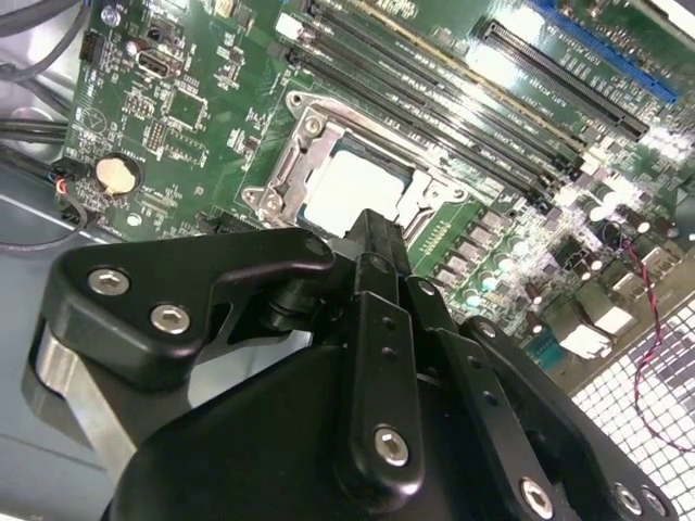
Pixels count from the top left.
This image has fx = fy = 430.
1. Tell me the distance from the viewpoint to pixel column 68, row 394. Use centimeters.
The depth of pixel column 68, row 394 is 7.1 cm.
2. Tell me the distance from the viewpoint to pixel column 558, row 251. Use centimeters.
The depth of pixel column 558, row 251 is 24.2 cm.
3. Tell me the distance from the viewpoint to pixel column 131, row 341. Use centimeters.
The depth of pixel column 131, row 341 is 6.4 cm.
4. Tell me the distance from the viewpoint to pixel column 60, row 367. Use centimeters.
The depth of pixel column 60, row 367 is 7.1 cm.
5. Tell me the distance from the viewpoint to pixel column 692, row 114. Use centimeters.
The depth of pixel column 692, row 114 is 20.0 cm.
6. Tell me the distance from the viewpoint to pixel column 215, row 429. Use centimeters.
The depth of pixel column 215, row 429 is 6.1 cm.
